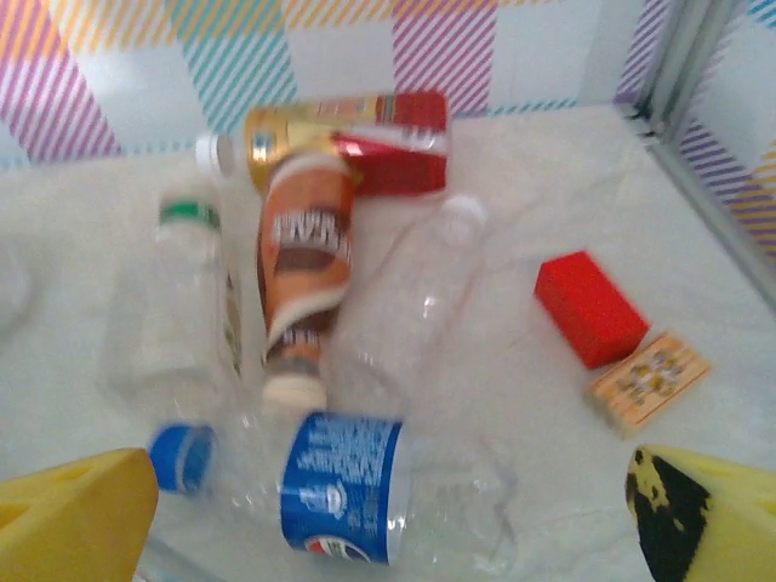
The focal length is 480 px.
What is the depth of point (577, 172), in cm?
36.9
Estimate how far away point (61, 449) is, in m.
0.250
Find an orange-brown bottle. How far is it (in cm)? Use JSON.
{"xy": [303, 267], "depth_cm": 25.5}
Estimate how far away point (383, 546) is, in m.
0.173
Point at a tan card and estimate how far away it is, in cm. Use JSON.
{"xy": [649, 378], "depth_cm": 24.0}
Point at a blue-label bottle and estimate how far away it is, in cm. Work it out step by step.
Position in the image: (352, 485)
Endpoints: (324, 554), (346, 416)
Size in the image = √((346 - 324)² + (554 - 416)²) = 140 px
True size ≈ 5.2 cm
Distance from the camera = focal length · true size / size in the image = 480 · 5.2 / 140 = 17.8 cm
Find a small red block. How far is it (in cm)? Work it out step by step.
Position in the image: (591, 307)
Endpoints: (547, 261), (626, 356)
Size in the image = √((626 - 547)² + (356 - 261)²) = 124 px
True size ≈ 6.6 cm
Distance from the camera = focal length · true size / size in the image = 480 · 6.6 / 124 = 25.5 cm
